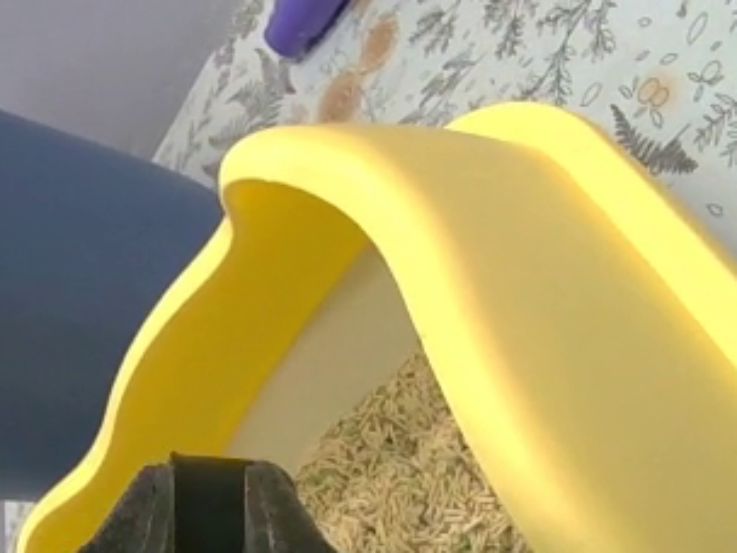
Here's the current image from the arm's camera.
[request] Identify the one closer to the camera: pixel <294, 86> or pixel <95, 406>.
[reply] Should be pixel <95, 406>.
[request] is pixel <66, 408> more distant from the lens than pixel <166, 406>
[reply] yes
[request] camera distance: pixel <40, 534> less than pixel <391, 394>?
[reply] yes
